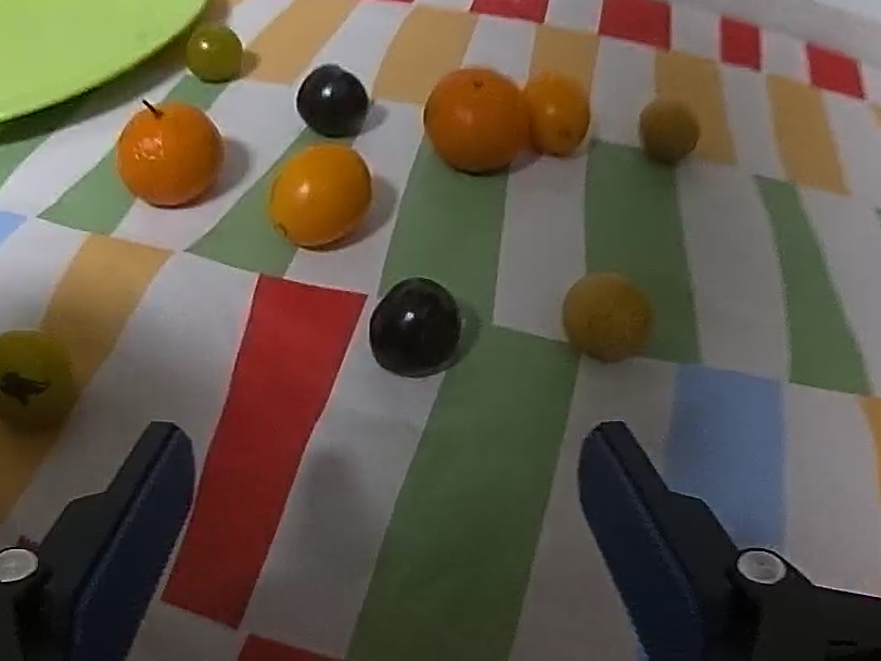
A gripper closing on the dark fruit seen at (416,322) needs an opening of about 26 mm.
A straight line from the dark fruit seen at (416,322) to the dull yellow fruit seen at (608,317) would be 56 mm long.
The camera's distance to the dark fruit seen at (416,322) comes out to 183 mm.
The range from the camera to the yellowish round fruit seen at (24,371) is 164 mm.
